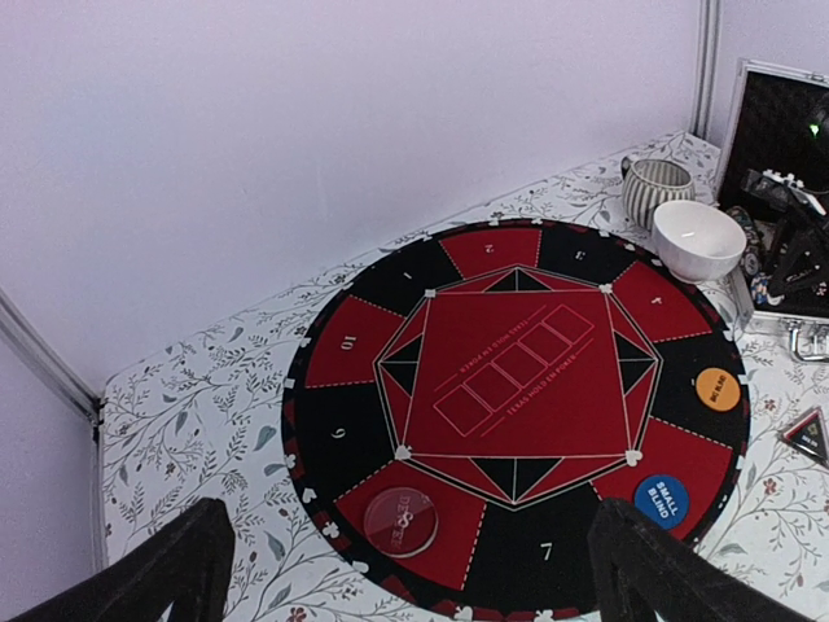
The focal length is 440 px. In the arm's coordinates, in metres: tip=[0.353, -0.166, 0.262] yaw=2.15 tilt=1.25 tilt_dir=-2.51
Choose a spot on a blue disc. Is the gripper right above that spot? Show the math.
Blue disc: at (661, 499)
Spot straight below the gripper: (465, 619)
Gap right in the picture ~ 0.167 m
Gap up in the picture ~ 0.071 m
Picture right, in the arm's axes = (cos(yaw), sin(yaw)) = (cos(2.15), sin(2.15)) = (-0.547, 0.837)
Picture up, in the arm's axes = (-sin(yaw), cos(yaw)) = (-0.837, -0.547)
Move = gap right * picture right + gap up * picture up = 0.167 * (-0.547, 0.837) + 0.071 * (-0.837, -0.547) = (-0.151, 0.101) m
New position = tip + move = (0.353, -0.166) + (-0.151, 0.101) = (0.202, -0.065) m
Length of the move = sqrt((-0.151)**2 + 0.101**2) = 0.182 m
Lined up (within 0.02 m)? 0.182 >= 0.02, so no
